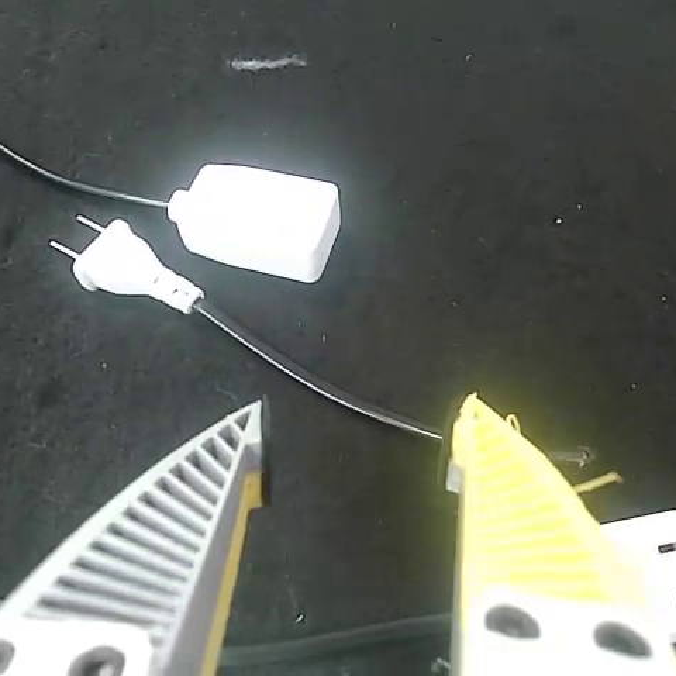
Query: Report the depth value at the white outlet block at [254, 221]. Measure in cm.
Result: 20.3 cm.
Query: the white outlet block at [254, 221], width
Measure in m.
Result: 0.033 m.
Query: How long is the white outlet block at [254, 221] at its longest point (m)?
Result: 0.057 m.
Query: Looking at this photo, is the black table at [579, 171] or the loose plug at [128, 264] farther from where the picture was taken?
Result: The black table.
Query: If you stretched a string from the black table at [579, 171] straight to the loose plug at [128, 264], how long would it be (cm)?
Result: 16.8 cm.
